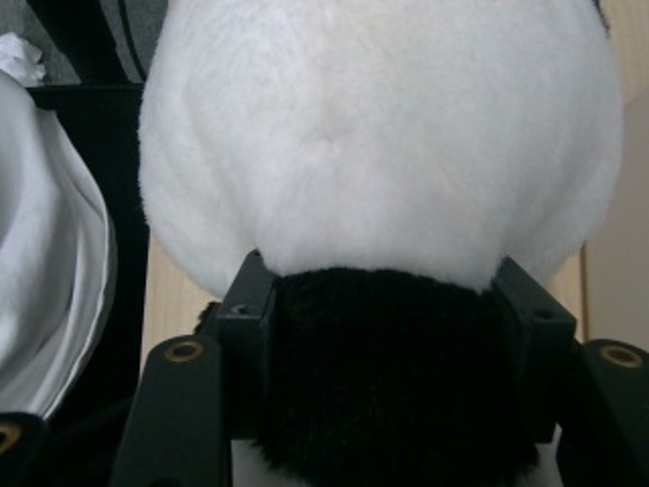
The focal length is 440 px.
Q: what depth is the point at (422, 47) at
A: roughly 8.5 cm
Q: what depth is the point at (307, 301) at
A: roughly 7.8 cm
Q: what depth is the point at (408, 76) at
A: roughly 8.4 cm
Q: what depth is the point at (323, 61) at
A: roughly 8.4 cm
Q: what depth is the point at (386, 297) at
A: roughly 7.8 cm
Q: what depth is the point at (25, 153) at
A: roughly 30.7 cm
